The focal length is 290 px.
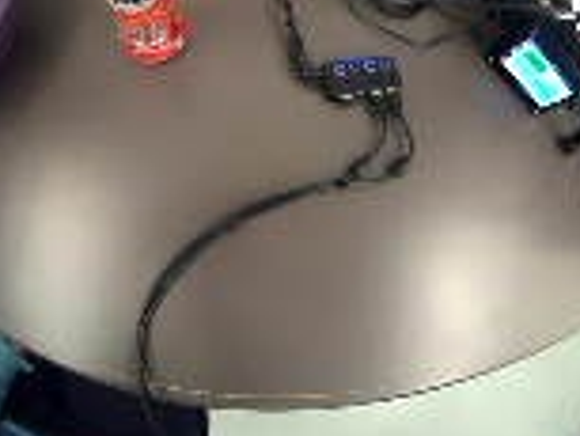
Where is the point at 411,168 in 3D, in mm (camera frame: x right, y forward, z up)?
(124, 275, 47)

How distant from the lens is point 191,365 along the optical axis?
0.809 ft

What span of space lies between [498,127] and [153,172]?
0.395 metres

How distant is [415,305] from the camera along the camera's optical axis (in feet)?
0.876

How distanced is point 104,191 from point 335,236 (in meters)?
0.213

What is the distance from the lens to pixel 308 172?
0.265 metres

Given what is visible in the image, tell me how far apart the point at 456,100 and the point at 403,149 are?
106mm

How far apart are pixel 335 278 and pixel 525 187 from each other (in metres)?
0.267

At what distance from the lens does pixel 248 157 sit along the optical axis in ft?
0.854

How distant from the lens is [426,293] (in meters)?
0.269

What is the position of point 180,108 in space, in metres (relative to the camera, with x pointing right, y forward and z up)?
(-0.108, 0.256, 0.097)

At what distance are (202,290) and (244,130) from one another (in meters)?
0.145

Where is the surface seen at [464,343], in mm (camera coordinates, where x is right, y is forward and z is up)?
(173, 269, -147)

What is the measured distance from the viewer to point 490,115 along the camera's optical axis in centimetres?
28.8

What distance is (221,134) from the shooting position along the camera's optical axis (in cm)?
25.9

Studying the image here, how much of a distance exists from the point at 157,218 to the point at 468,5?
19.60 inches

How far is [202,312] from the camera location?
0.251m

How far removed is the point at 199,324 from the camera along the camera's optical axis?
25.0 centimetres
